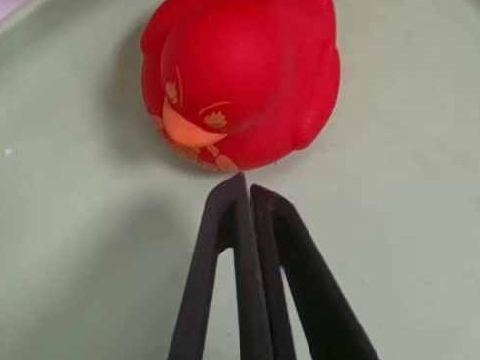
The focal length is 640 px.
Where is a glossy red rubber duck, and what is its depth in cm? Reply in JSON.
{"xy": [240, 58], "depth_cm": 12.1}
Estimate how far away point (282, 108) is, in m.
0.13
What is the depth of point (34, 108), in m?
0.16
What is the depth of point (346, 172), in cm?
15.7
